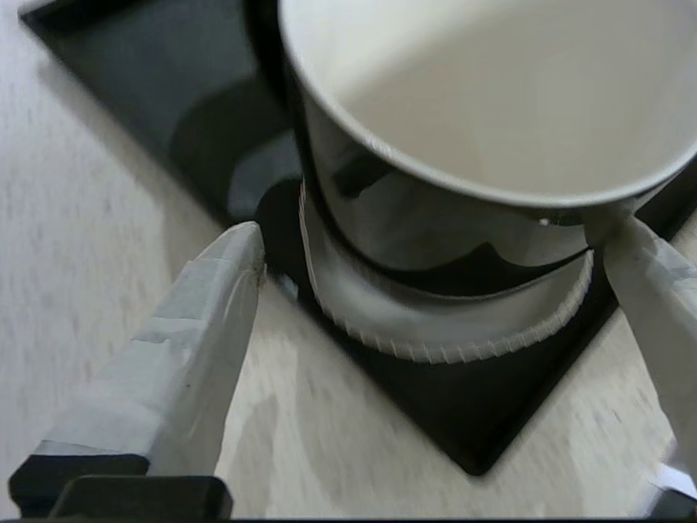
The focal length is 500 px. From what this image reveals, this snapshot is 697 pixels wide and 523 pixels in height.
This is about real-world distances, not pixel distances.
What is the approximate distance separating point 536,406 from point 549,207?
100 mm

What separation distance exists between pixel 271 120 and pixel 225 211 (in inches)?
1.94

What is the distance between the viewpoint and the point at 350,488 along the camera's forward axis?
0.523 feet

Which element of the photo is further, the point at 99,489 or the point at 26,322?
the point at 26,322

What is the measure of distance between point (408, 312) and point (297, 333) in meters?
0.043

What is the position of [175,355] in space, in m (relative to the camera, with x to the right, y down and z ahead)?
(-0.032, 0.018, 0.096)

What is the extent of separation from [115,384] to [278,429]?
87 millimetres

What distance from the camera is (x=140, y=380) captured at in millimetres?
90

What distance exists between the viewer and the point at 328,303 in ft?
0.559

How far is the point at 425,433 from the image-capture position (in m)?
0.158

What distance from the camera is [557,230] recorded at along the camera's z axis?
0.093 meters

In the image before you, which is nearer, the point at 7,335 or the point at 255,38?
the point at 7,335

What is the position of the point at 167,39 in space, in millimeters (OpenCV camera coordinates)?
(-82, -101, 235)

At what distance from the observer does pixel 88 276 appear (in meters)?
0.191

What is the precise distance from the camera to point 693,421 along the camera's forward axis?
0.296 feet

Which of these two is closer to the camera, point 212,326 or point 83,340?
point 212,326

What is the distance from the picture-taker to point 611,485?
0.159m
